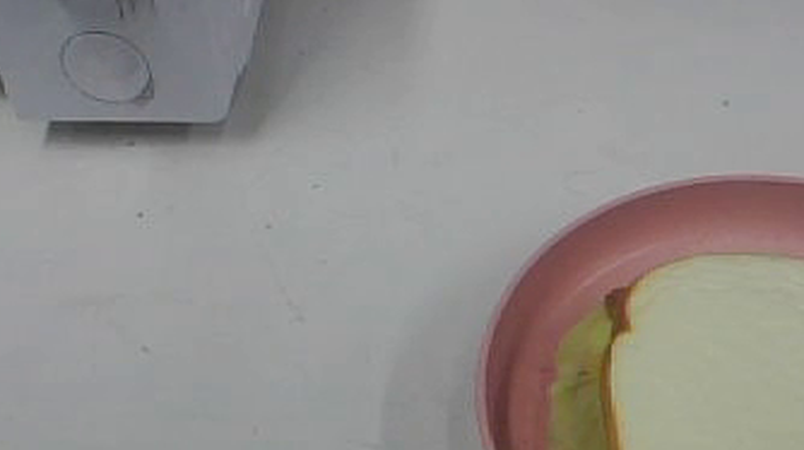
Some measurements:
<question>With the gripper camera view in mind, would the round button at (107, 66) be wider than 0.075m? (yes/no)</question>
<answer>No</answer>
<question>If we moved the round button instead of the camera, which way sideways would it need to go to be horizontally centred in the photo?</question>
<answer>Right</answer>
